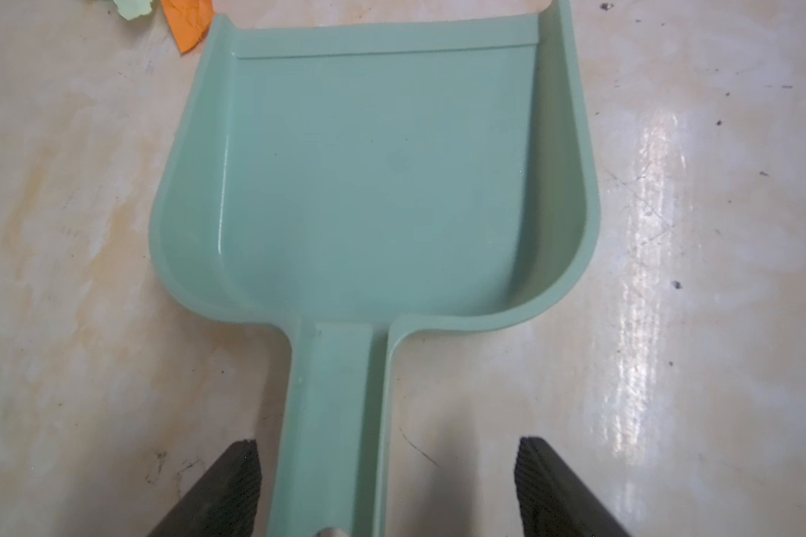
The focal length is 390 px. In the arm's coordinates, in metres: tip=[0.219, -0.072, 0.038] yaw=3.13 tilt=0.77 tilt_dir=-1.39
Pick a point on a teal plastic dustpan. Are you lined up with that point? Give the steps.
Teal plastic dustpan: pixel (379, 194)
Where the gripper would land if it went straight down: (382, 465)
Error right in the image: about -0.006 m
Error up in the image: about 0.081 m
Image right, in the arm's axes = (cos(yaw), sin(yaw)) = (cos(3.13), sin(3.13)) = (-1.000, 0.012)
Image up, in the arm's axes = (-sin(yaw), cos(yaw)) = (-0.012, -1.000)
Move = error right * image right + error up * image up = -0.006 * (-1.000, 0.012) + 0.081 * (-0.012, -1.000) = (0.005, -0.081) m
New position = tip + move = (0.219, -0.072) + (0.005, -0.081) = (0.224, -0.153) m
Distance to move = sqrt(0.005^2 + (-0.081)^2) = 0.081 m
Lined up (within 0.02 m)? 0.081 >= 0.02, so no
